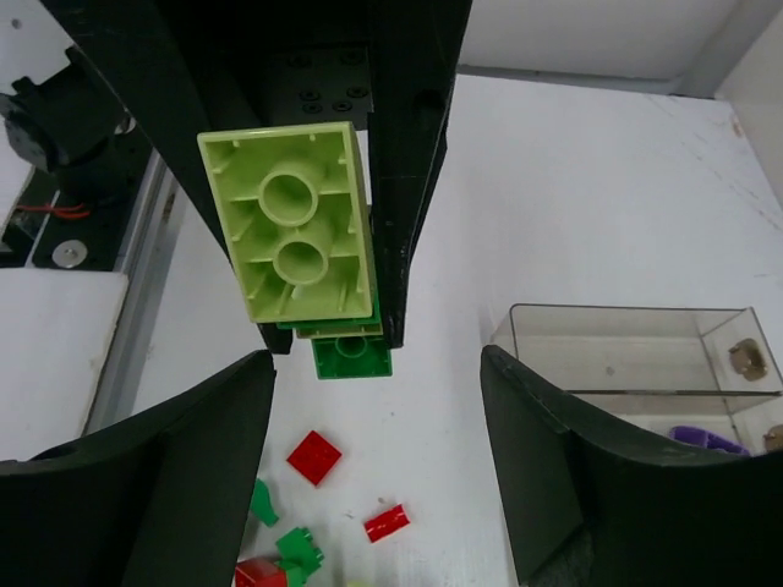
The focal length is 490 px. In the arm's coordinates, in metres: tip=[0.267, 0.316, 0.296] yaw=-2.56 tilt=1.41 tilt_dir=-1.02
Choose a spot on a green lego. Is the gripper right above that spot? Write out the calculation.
Green lego: pixel (286, 184)
Where the gripper would land: (336, 496)
Gap right in the picture ≈ -0.028 m
Gap up in the picture ≈ 0.022 m
Picture right, in the arm's axes = (cos(yaw), sin(yaw)) = (cos(-2.56), sin(-2.56)) = (-0.836, -0.549)
Picture up, in the arm's axes = (-sin(yaw), cos(yaw)) = (0.549, -0.836)
Move = gap right × picture right + gap up × picture up = -0.028 × (-0.836, -0.549) + 0.022 × (0.549, -0.836) = (0.035, -0.003) m
Goal = tip + move = (0.267, 0.316) + (0.035, -0.003) = (0.302, 0.313) m
Length of the move = √(0.035² + (-0.003)²) = 0.035 m
Lined up (within 0.02 m)? 0.035 ≥ 0.02, so no
